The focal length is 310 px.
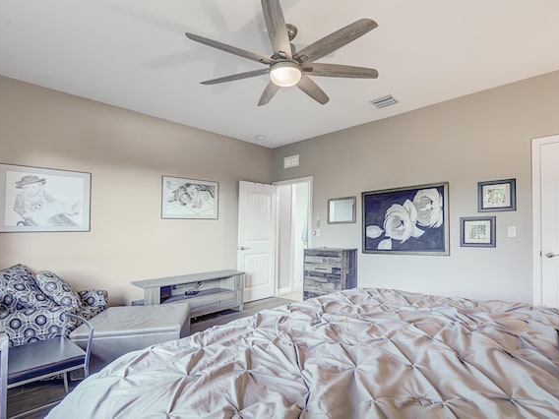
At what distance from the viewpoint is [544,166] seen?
3032mm

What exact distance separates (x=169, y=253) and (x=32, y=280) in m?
1.64

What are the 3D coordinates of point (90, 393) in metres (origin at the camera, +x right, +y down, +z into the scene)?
(-0.65, 0.64, 1.07)

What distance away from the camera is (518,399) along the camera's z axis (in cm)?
93

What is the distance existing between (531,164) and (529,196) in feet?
1.06

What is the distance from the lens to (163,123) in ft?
14.3

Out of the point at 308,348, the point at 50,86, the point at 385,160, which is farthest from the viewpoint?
the point at 385,160

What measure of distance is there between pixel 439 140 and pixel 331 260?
6.82 feet

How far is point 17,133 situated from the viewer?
127 inches

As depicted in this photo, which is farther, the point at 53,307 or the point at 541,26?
the point at 53,307

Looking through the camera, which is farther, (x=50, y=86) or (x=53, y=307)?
(x=50, y=86)

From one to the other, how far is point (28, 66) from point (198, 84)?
156 centimetres

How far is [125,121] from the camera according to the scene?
4.00 m

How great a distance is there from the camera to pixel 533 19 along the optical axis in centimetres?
222

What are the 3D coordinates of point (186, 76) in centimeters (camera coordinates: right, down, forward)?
(-94, -135, 313)

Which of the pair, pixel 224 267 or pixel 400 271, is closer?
pixel 400 271

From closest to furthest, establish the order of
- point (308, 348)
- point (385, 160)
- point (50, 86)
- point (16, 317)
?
point (308, 348) → point (16, 317) → point (50, 86) → point (385, 160)

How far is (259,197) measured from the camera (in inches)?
214

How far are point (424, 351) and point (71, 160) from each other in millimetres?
3934

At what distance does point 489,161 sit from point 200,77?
10.6 ft

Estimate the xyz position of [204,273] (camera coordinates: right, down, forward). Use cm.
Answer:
(-113, 97, 464)

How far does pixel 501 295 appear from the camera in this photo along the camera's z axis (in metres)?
3.24

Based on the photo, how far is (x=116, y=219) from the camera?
3888mm
